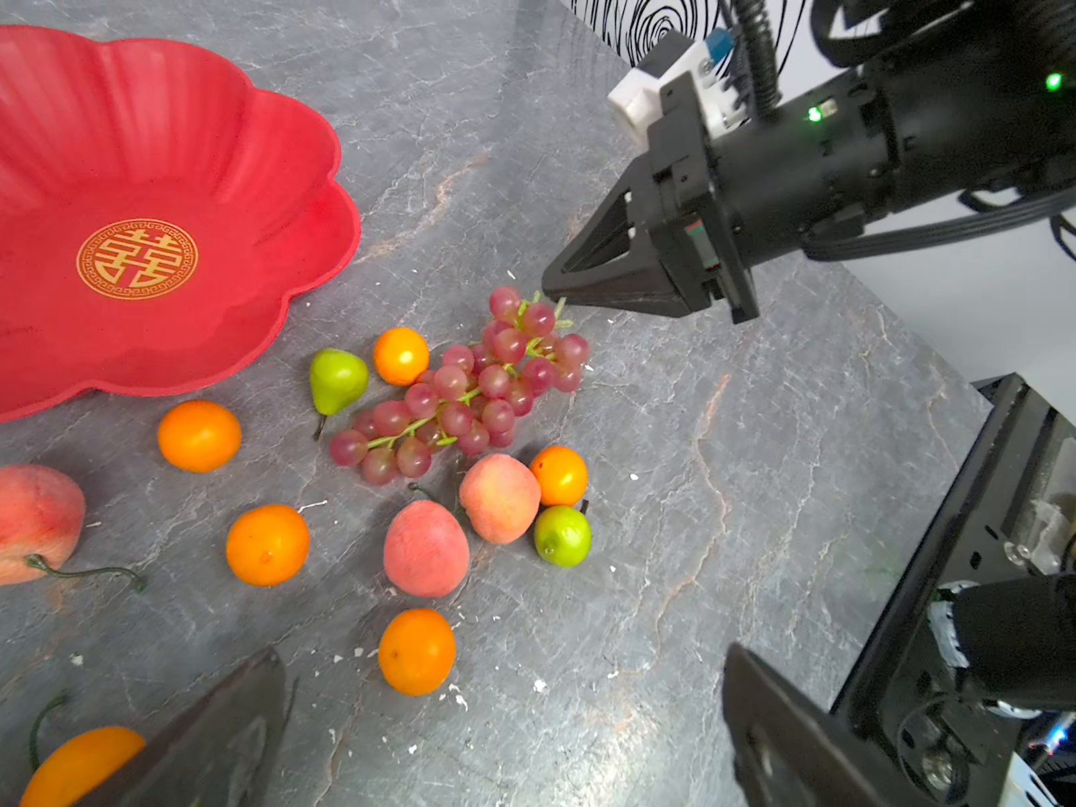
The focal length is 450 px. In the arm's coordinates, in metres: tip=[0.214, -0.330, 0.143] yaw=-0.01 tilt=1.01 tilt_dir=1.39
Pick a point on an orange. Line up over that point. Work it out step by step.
Orange: at (416, 651)
Going straight down, the gripper lands at: (433, 680)
Error right in the image: about -0.008 m
Error up in the image: about 0.010 m
Image right, in the arm's axes = (cos(yaw), sin(yaw)) = (cos(-0.01), sin(-0.01)) = (1.000, -0.010)
Image up, in the arm's axes = (-sin(yaw), cos(yaw)) = (0.010, 1.000)
Move = error right * image right + error up * image up = -0.008 * (1.000, -0.010) + 0.010 * (0.010, 1.000) = (-0.008, 0.010) m
Target = tip + move = (0.214, -0.330) + (-0.008, 0.010) = (0.206, -0.320) m
Distance to move = sqrt((-0.008)^2 + 0.010^2) = 0.013 m
Lined up already (within 0.02 m)? 0.013 < 0.02, so yes
